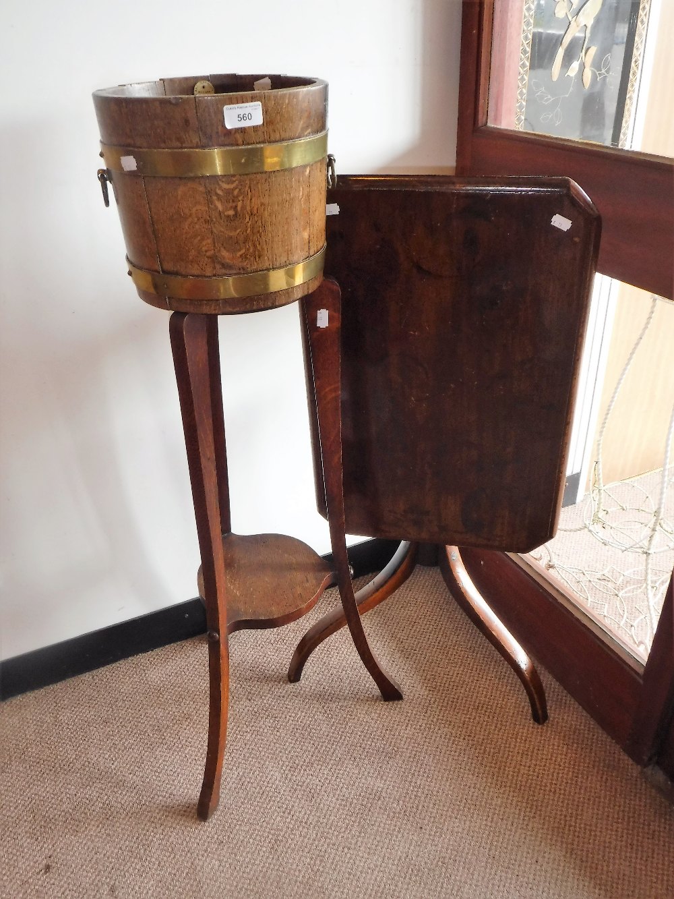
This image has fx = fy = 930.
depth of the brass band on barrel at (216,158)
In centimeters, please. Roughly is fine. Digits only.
98

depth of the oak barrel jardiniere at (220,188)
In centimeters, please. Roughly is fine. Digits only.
99

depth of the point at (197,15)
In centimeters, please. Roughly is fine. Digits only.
131

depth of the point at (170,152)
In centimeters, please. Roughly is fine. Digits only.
98

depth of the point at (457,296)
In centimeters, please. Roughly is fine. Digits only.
125

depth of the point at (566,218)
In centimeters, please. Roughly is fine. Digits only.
116

